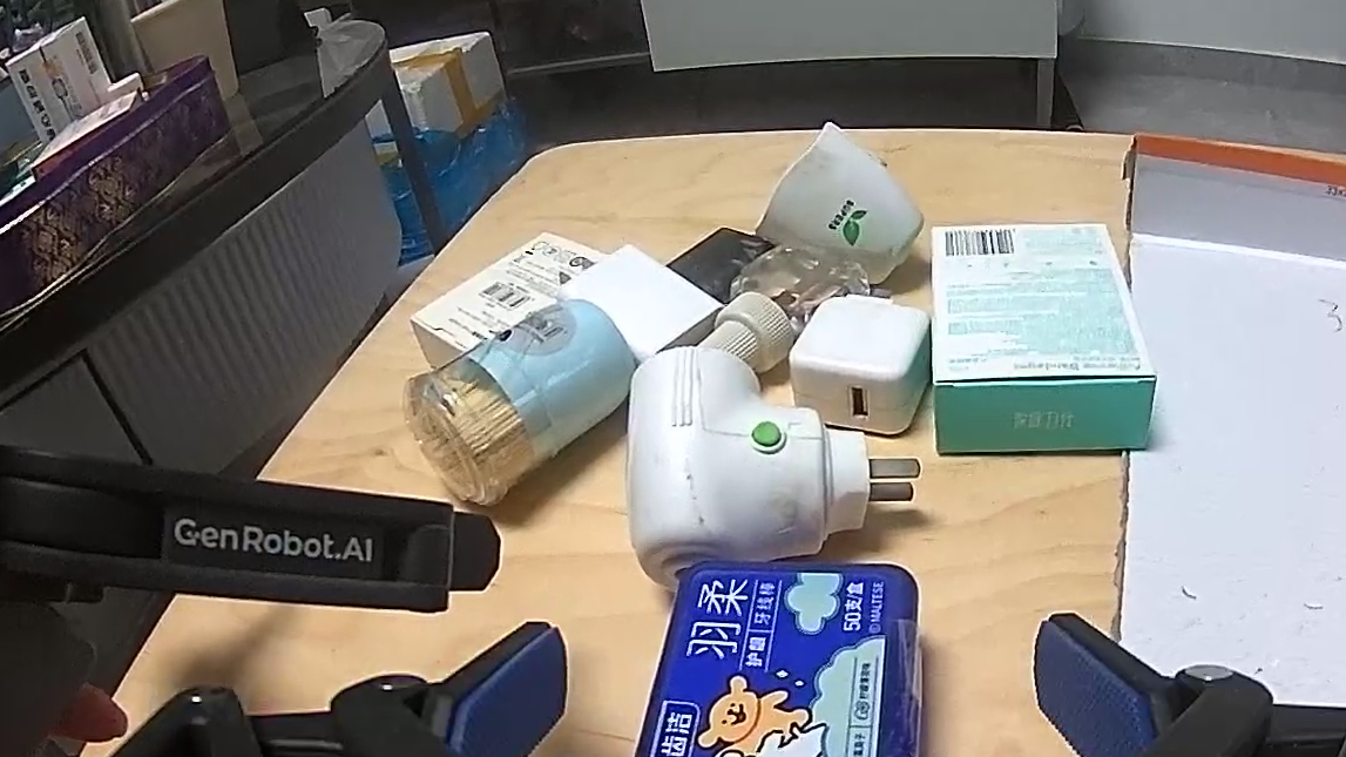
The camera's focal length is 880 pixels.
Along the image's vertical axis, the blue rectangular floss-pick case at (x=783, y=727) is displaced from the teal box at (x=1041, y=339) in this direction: down.
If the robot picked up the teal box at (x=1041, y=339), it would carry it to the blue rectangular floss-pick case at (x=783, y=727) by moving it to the left in the frame.
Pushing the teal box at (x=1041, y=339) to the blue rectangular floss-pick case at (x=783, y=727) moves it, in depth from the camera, closer
